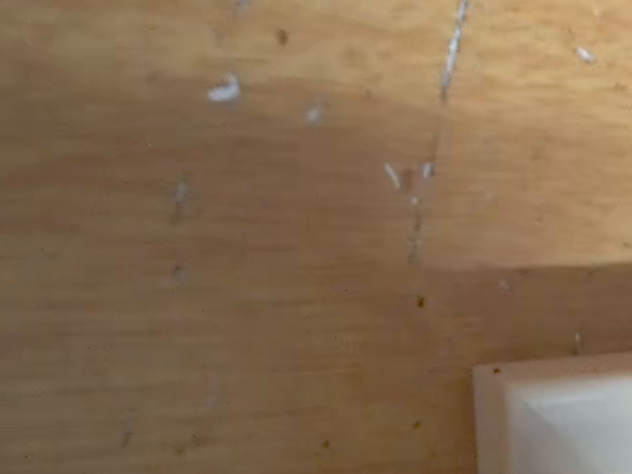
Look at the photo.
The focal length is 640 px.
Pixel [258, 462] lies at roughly 9.8 centimetres from the camera.
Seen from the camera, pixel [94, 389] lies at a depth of 9.9 centimetres.
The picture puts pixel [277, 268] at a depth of 9.9 centimetres.
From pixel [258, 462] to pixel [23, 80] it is 5.4 centimetres.
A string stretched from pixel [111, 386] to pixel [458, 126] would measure 5.8 centimetres.
